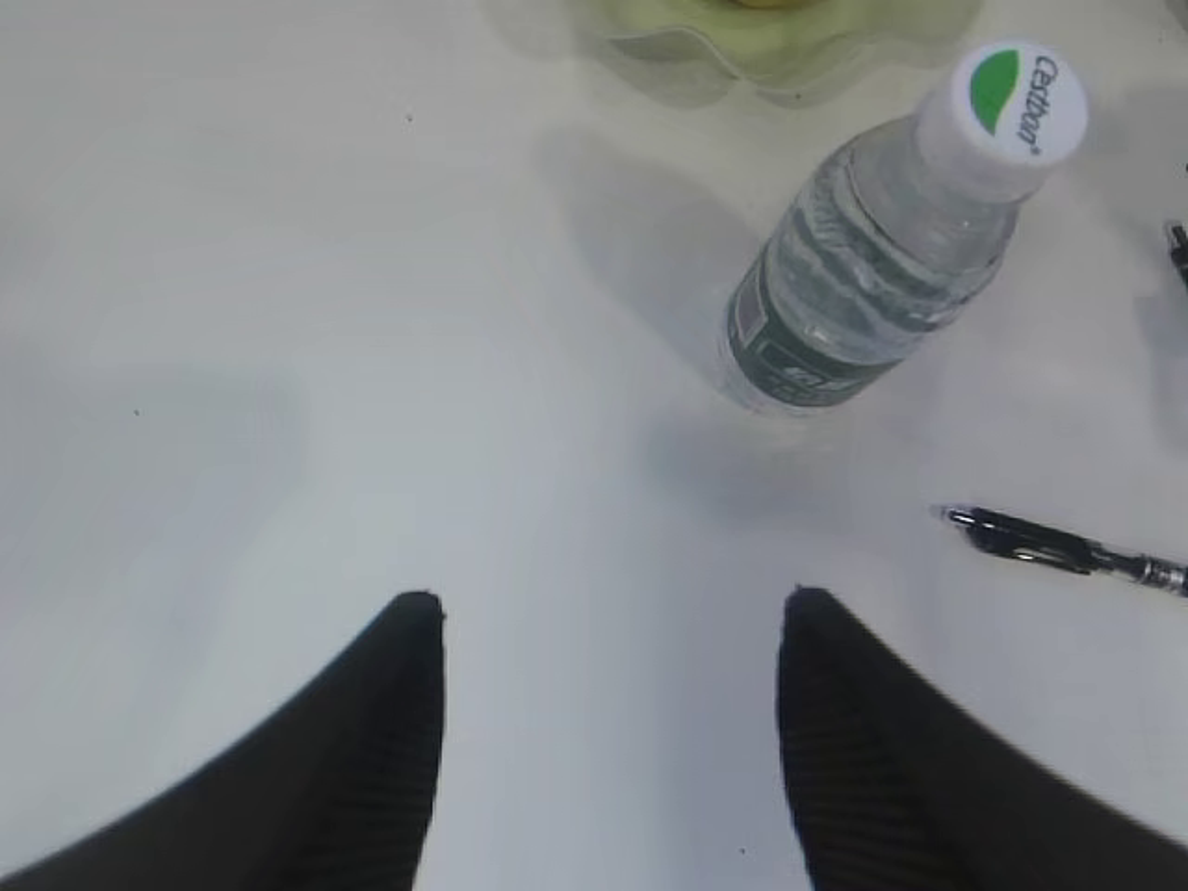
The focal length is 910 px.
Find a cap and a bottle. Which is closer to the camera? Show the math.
Cap: pixel (1005, 121), depth ≈ 19.3 cm
Bottle: pixel (897, 231), depth ≈ 22.9 cm
Comparison: 19.3 < 22.9
Closer: cap
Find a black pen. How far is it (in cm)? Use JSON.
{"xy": [1005, 537], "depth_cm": 34.8}
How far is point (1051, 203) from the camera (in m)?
0.393
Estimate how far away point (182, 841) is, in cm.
6.7
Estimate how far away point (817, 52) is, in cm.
38.8
